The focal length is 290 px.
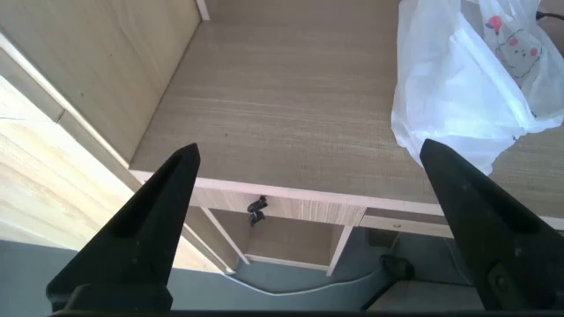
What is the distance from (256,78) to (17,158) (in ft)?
1.104

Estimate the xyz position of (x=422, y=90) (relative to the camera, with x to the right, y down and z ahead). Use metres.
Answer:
(0.147, -0.079, 0.299)

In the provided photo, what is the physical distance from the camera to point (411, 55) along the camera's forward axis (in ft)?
1.116

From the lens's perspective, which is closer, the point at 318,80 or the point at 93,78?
the point at 93,78

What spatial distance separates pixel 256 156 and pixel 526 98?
353 mm

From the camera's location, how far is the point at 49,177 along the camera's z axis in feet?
1.327

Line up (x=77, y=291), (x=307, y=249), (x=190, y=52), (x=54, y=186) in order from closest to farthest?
(x=77, y=291) → (x=54, y=186) → (x=190, y=52) → (x=307, y=249)

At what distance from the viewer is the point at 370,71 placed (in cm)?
45.6

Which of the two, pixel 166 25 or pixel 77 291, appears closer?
pixel 77 291

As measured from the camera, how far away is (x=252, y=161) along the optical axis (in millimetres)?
379

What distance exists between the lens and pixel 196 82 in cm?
46.0

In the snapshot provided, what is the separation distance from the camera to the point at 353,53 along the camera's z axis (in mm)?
481

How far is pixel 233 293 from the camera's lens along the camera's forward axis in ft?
3.174

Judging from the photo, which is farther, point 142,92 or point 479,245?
point 142,92

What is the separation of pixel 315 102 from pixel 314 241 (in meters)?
0.603

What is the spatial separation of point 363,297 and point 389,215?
0.622 m

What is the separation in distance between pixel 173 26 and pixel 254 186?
11.71 inches

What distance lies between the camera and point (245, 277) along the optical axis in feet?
3.251

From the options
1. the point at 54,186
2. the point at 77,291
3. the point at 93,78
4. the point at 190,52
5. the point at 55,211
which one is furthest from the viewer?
the point at 55,211

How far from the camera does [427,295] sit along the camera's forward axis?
92.9 centimetres

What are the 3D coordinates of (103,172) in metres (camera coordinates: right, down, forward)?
(-0.227, 0.008, 0.368)

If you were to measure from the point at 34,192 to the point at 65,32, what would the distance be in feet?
1.055

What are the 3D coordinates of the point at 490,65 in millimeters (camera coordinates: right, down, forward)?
(187, -90, 255)
